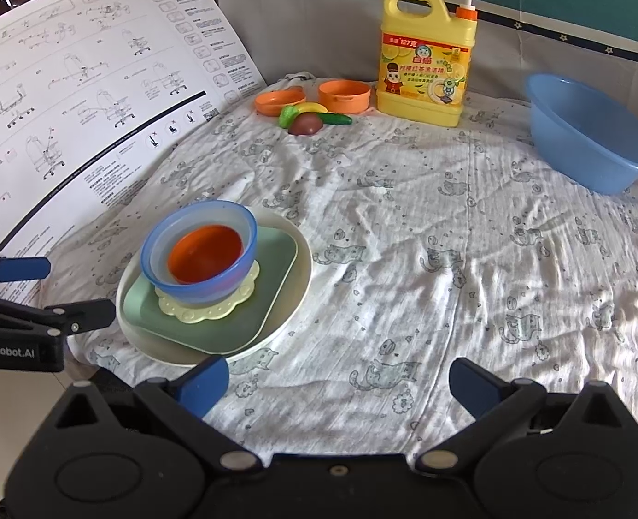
The image puts the blue basin @ (x=592, y=133) at a depth of 47.6cm.
The image puts the orange bowl @ (x=207, y=253) at a depth of 28.7cm.
The image puts the round cream plate @ (x=300, y=274) at a depth of 28.9cm.
The image puts the yellow detergent jug @ (x=426, y=68) at a depth of 46.4cm.
The image puts the green square plate @ (x=233, y=323) at a depth of 26.6cm.
The image puts the pale yellow scalloped dish @ (x=201, y=312) at a depth of 27.1cm.
